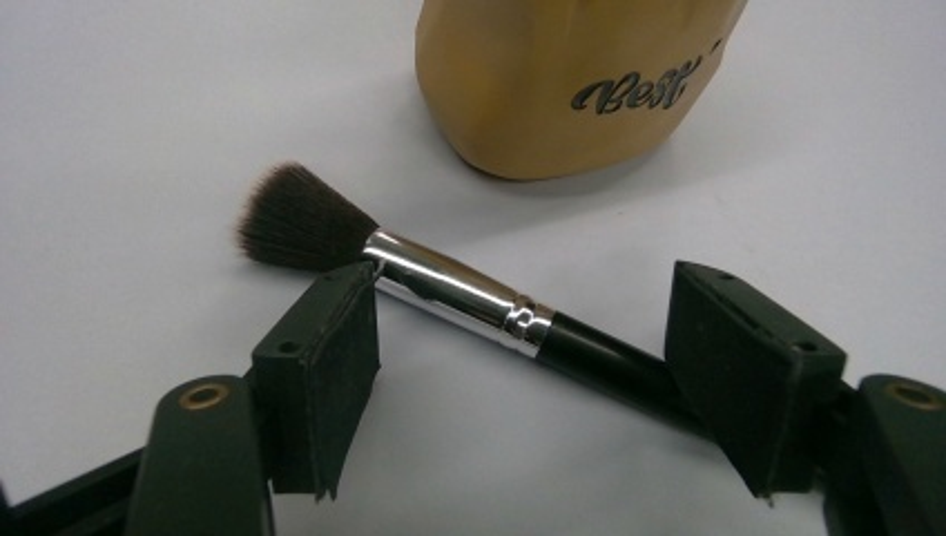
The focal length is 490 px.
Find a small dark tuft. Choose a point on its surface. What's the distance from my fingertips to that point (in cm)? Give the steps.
Where the fingertips would meet: at (515, 299), depth ≈ 11.4 cm
Small dark tuft: at (304, 228), depth ≈ 11.2 cm
Ahead = object depth − fingertip depth = 11.2 − 11.4 = -0.2 cm
Right of the fingertips ≈ -4.9 cm
Down from the fingertips ≈ -1.6 cm
Straight-line distance = √(ahead² + right² + down²) = √((-0.2)² + (-4.9)² + (-1.6)²) = 5.2 cm
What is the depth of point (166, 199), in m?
0.129
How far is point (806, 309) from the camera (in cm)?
12.7
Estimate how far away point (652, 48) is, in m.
0.105
